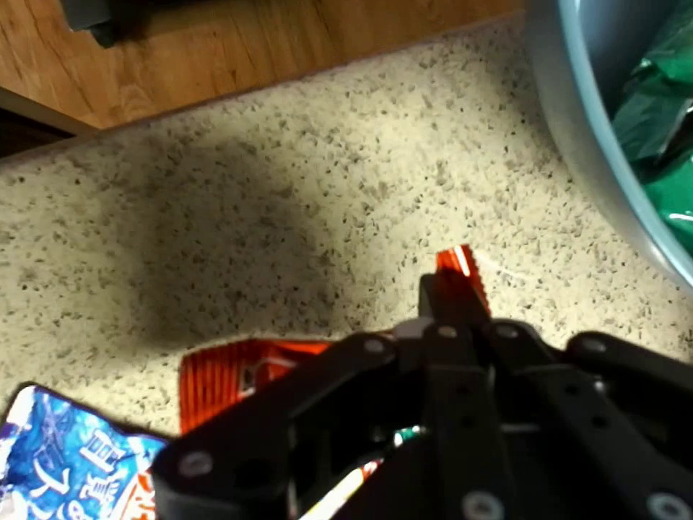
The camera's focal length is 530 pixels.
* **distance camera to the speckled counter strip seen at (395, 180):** 268 mm
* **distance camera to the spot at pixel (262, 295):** 266 mm
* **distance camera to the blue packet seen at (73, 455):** 250 mm
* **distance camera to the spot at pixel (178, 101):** 1053 mm
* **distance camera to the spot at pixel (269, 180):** 261 mm
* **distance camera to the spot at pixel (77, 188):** 252 mm
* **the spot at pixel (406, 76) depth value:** 265 mm
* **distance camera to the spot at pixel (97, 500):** 250 mm
